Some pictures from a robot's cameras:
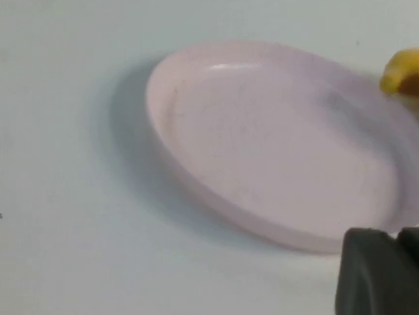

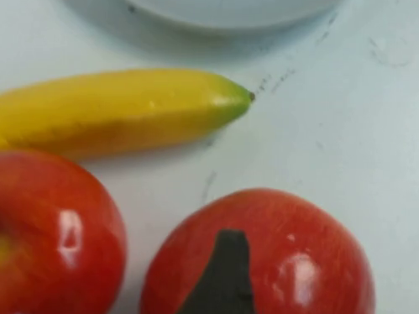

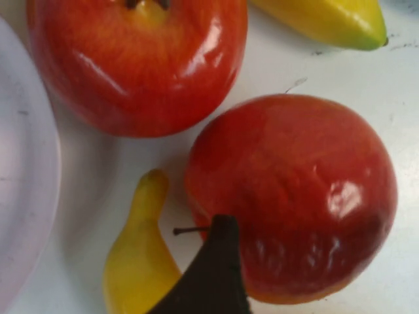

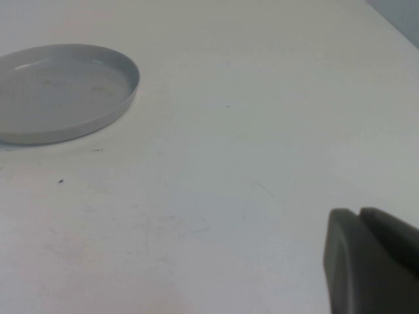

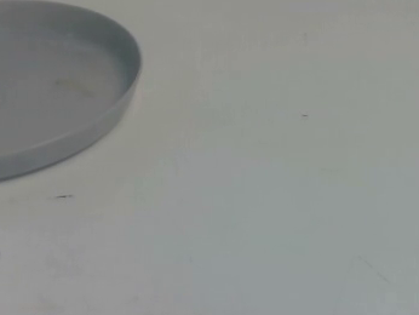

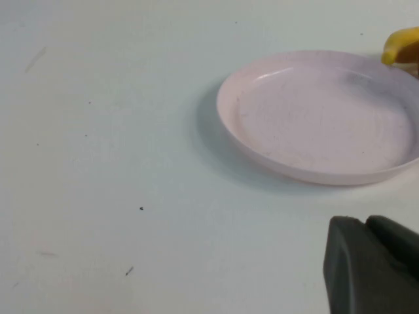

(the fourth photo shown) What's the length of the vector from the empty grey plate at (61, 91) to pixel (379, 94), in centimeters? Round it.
My estimate is 36 cm.
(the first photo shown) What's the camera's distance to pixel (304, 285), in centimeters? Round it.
Depth: 29 cm.
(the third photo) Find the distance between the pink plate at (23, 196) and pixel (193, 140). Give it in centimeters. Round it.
Somewhere around 8 cm.
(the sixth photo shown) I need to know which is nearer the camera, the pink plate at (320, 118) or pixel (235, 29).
That would be the pink plate at (320, 118).
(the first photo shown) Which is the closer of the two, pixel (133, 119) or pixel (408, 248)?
pixel (408, 248)
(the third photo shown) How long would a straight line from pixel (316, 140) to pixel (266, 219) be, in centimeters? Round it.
Around 3 cm.
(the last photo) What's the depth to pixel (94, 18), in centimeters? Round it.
It's roughly 56 cm from the lens.
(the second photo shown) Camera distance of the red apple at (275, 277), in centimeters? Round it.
15 cm or so.
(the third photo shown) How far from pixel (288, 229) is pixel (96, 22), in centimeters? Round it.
The distance is about 9 cm.
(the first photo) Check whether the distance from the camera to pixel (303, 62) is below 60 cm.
Yes.
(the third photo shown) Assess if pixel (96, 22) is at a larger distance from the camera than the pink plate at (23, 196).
No.
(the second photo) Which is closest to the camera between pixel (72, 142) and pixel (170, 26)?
Pixel (72, 142), it seems.
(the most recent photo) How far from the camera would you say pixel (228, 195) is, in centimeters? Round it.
Approximately 29 cm.
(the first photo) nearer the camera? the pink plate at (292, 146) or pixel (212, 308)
That would be pixel (212, 308).
